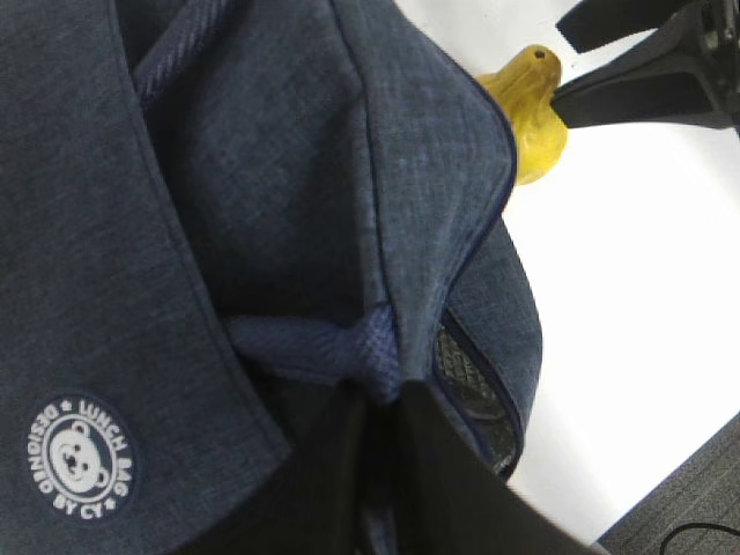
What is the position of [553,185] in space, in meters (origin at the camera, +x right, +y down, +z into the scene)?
(0.124, -0.049, 0.387)

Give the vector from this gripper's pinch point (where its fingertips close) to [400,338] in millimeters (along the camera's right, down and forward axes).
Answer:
(3, -21, -17)

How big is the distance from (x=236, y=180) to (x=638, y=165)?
36.0 cm

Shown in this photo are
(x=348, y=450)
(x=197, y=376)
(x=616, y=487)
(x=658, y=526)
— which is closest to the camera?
(x=348, y=450)

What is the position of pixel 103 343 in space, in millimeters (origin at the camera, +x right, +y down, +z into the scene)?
(-58, 19, 125)

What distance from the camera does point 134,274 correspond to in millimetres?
124

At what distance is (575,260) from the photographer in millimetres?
379

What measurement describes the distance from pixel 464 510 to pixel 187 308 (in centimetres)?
7.3

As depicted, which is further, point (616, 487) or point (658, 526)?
point (658, 526)

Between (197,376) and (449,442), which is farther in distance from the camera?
(197,376)

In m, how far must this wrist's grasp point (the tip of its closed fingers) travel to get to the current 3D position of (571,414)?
0.271

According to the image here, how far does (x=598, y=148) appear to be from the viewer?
0.403 meters

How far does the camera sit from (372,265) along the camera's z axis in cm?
10.7

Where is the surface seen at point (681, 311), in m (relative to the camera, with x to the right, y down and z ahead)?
(0.213, 0.037, 0.392)

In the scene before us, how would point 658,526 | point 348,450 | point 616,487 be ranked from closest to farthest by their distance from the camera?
point 348,450 → point 616,487 → point 658,526

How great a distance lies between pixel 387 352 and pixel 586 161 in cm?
34.3

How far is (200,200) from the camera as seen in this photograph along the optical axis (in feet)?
0.438

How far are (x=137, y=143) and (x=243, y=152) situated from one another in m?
0.023

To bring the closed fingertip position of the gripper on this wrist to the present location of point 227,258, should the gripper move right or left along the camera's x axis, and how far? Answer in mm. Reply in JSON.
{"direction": "left", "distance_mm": 36}

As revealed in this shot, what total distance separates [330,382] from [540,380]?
10.77 inches

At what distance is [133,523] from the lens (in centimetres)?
12.5

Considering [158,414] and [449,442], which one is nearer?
[449,442]

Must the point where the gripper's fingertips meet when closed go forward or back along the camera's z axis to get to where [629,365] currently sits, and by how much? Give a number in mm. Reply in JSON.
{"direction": "forward", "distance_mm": 252}

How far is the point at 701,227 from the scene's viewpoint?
1.352 ft

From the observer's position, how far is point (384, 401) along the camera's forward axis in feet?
0.334

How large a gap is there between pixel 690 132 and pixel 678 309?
0.137m

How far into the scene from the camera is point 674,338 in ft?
1.265
